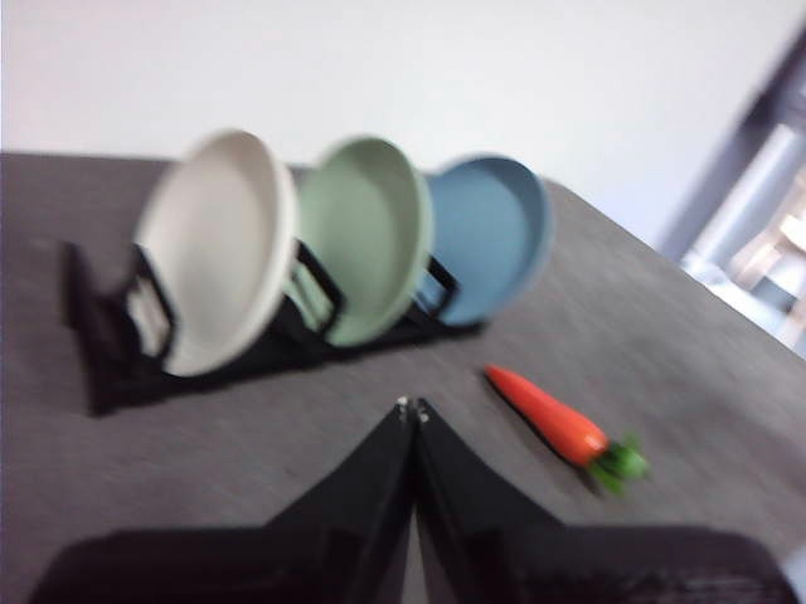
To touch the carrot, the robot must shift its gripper 17.6 cm right, 23.5 cm down and 30.7 cm forward.
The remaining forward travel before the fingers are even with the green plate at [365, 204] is 43.6 cm.
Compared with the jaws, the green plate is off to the left.
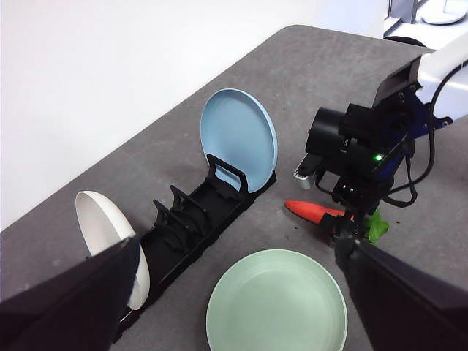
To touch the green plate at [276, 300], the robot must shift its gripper 5.6 cm right, 28.0 cm down and 29.0 cm forward.
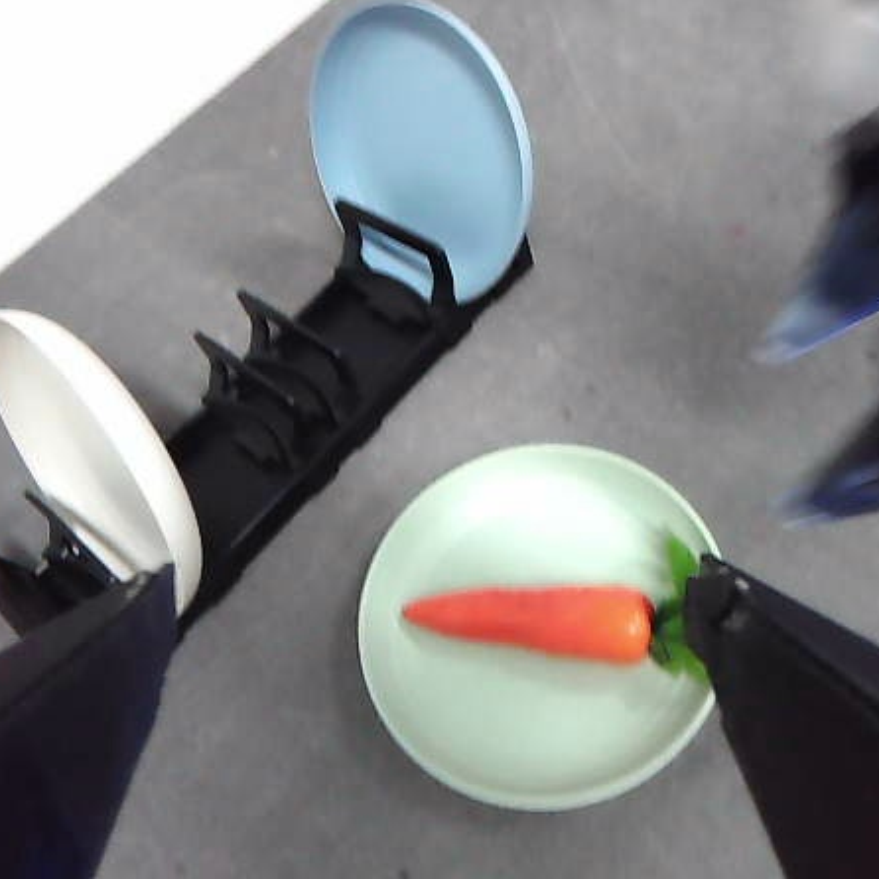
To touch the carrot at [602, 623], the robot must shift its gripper 8.5 cm right, 18.9 cm down and 27.1 cm forward.
